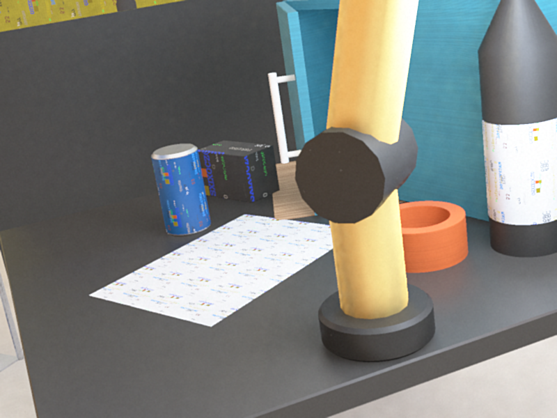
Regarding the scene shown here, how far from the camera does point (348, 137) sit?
0.684m

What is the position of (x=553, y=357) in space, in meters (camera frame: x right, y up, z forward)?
(0.683, -0.367, 2.001)

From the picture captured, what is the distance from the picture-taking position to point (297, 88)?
1.092m

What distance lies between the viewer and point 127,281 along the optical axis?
40.31 inches

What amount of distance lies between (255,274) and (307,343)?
0.652 ft

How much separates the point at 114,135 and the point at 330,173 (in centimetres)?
99.4

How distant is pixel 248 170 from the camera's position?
1.242 m

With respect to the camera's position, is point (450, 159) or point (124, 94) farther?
point (124, 94)

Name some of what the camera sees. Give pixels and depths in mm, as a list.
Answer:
- box [239, 171]: 1251 mm
- can [181, 189]: 1130 mm

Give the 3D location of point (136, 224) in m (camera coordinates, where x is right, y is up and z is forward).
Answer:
(-0.219, -0.024, 1.241)

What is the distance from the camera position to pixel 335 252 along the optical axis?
76.1 cm

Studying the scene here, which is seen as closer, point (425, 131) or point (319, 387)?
point (319, 387)

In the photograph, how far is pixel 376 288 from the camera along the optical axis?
744 mm

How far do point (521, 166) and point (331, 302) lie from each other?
269 millimetres

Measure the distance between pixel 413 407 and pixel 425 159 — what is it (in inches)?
37.81

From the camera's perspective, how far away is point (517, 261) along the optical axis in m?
0.912

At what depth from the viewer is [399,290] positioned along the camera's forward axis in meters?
0.756
